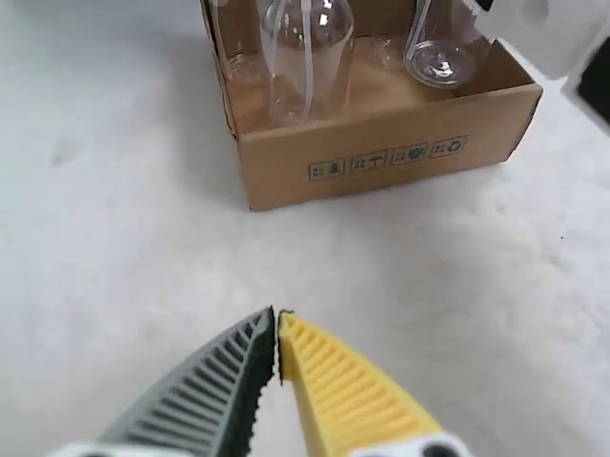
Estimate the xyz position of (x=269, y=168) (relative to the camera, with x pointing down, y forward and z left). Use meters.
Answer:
(-0.033, 0.226, 0.020)

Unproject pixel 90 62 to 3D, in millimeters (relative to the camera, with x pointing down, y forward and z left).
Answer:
(-138, 356, 179)

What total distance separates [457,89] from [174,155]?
0.668 feet

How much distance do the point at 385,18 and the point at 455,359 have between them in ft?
0.91

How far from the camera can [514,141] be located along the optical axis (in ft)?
0.83

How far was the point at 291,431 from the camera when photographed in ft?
0.63

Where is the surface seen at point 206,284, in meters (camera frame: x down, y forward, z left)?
(0.028, 0.226, 0.053)

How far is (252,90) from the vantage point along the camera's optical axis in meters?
0.33

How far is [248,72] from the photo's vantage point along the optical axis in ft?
1.12

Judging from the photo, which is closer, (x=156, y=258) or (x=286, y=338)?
(x=286, y=338)

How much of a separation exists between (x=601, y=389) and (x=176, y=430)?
0.20 meters

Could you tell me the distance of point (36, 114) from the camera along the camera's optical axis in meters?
0.32

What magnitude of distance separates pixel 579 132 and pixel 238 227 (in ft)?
0.74

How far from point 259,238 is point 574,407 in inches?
6.69

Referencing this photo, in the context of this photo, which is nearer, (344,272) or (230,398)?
(230,398)

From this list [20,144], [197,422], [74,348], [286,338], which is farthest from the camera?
[20,144]

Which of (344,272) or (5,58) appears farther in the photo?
(5,58)

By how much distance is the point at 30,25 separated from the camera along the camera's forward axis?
1.298ft

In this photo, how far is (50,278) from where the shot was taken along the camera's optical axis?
0.24 meters

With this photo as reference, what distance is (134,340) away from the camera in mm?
210

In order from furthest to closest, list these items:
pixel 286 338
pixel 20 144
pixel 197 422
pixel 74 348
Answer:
pixel 20 144 > pixel 74 348 > pixel 286 338 > pixel 197 422

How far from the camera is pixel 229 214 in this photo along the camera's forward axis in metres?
0.25

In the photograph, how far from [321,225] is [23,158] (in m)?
0.22
